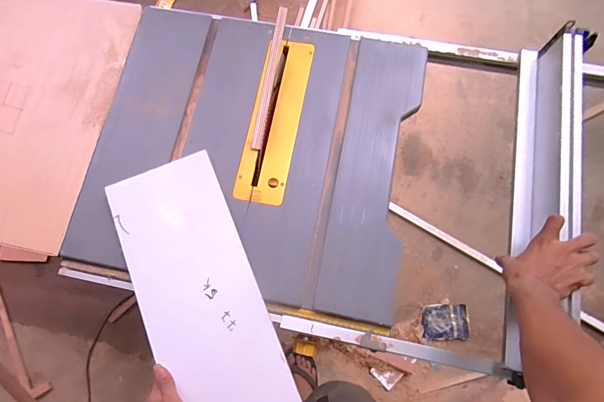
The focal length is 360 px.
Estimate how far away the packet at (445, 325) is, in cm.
144.7
